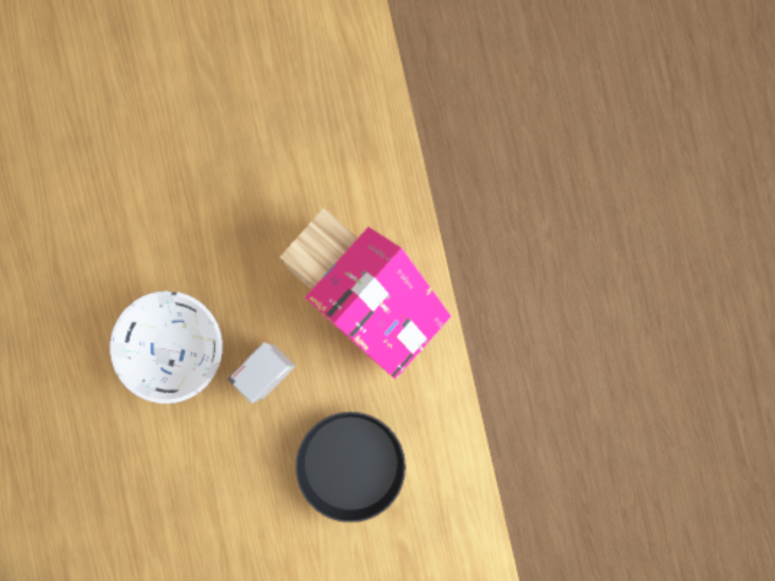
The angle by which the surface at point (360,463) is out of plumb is 90 deg.
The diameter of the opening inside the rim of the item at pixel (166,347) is 3.1in.
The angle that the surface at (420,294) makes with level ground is 53 deg.
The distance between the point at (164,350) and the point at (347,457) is 6.7in.
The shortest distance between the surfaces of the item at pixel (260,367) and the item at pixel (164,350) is 0.6in.
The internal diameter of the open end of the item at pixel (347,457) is 3.2in.
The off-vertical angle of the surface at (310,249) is 90 deg.
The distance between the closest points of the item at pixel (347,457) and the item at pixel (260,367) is 1.7in.
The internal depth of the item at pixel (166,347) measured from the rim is 1.3in.
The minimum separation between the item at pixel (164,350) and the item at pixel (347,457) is 3.3in.
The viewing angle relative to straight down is 7 deg.
